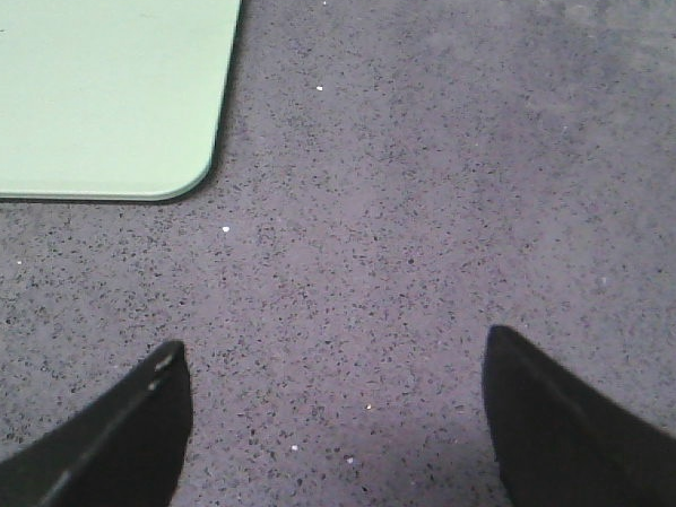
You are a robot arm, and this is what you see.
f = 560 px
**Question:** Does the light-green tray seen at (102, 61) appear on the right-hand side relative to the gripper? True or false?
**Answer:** False

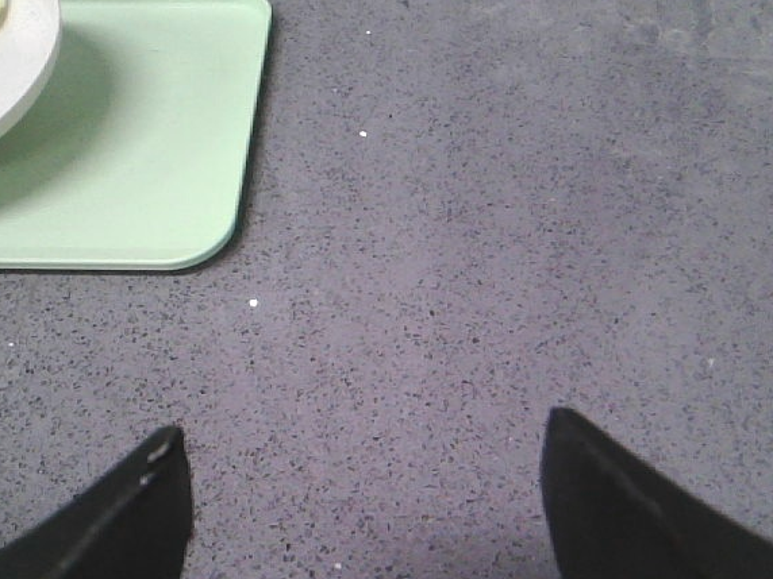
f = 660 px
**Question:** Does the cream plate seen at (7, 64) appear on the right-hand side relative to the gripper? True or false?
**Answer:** False

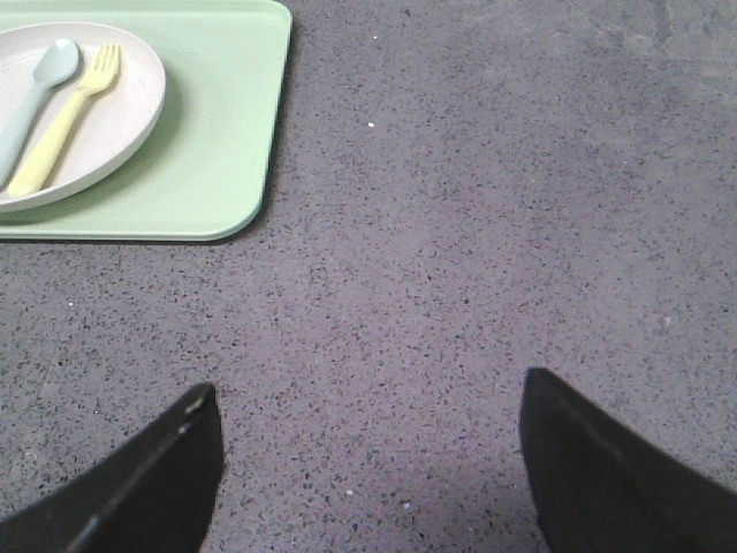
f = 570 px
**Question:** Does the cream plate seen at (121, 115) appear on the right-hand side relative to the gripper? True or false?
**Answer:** False

